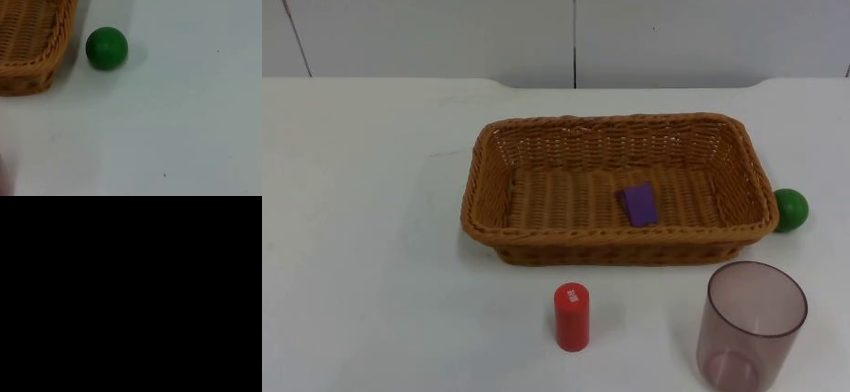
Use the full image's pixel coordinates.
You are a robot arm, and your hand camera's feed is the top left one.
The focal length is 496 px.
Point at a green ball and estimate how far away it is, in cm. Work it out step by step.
Position in the image: (107, 47)
Edge pixels: (106, 27), (106, 70)
Apparent span = 70 − 27 = 43 px
Actual span ≈ 4.5 cm
Distance = focal length × actual span / apparent span = 496 × 4.5 / 43 = 51.9 cm
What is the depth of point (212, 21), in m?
0.584
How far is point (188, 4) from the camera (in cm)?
60.5
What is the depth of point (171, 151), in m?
0.462
